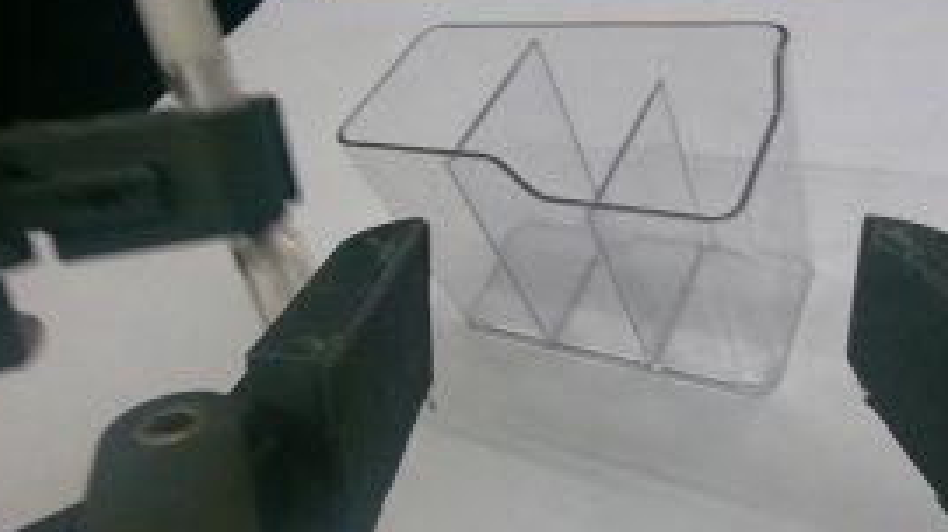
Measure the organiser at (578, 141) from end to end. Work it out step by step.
Actual size ~ 13.1 cm
Opposite edges: (390, 206), (802, 206)
Size in pixels = 802 - 390 = 412 px
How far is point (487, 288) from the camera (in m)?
0.270
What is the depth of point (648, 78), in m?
0.243
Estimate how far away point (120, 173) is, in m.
0.131
